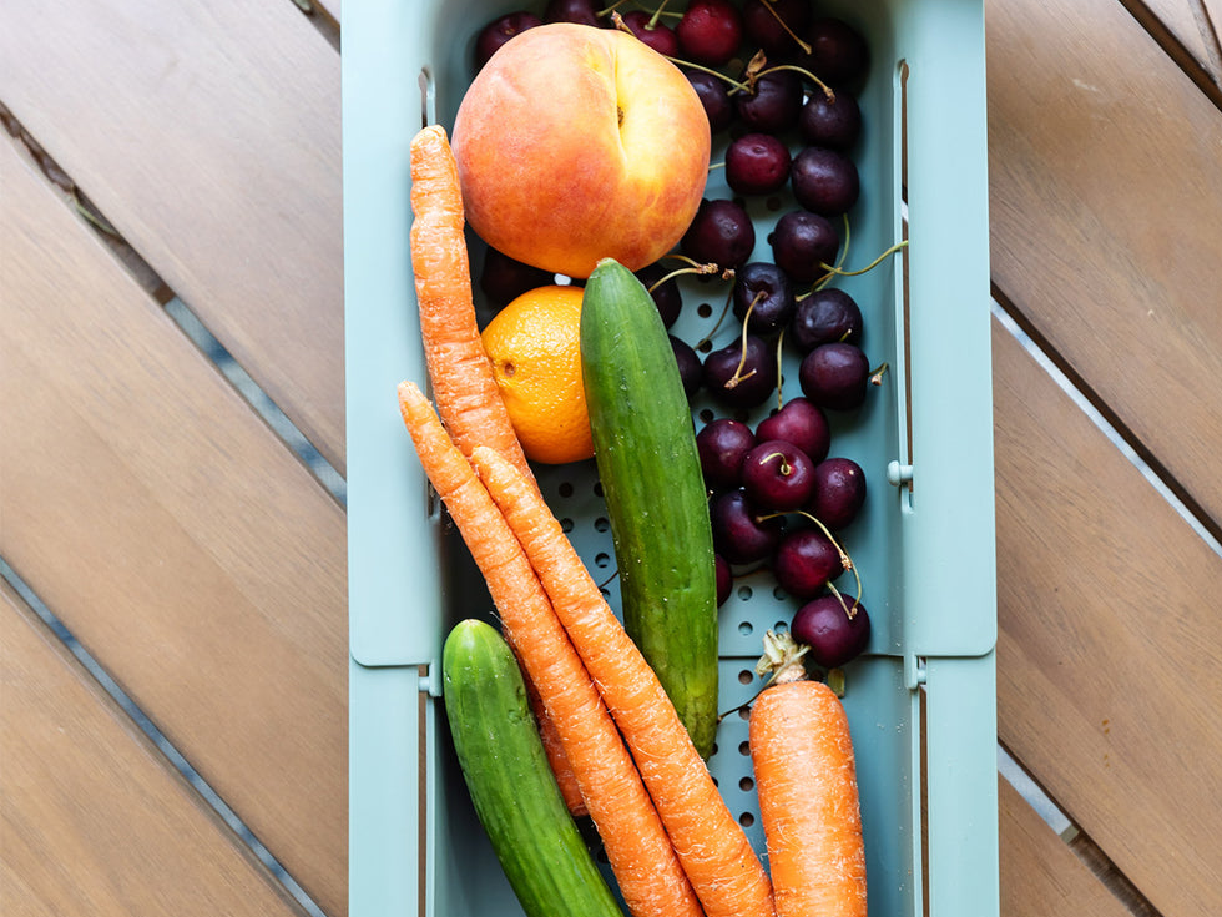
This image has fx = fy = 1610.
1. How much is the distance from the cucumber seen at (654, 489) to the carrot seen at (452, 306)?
I get 8.1 cm.
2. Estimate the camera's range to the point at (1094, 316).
I'd say 54.0 cm.
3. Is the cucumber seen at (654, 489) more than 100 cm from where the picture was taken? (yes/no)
No.
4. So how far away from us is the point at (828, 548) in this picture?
I'd say 51.0 cm.
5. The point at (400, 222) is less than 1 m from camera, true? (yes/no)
Yes.
